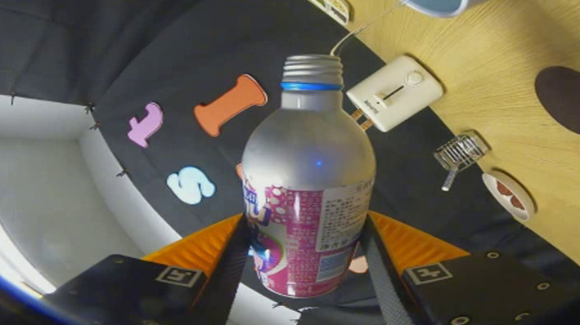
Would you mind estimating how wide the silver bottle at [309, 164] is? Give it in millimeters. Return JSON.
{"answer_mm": 56}
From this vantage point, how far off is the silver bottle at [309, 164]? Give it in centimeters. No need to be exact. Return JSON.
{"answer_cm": 10}
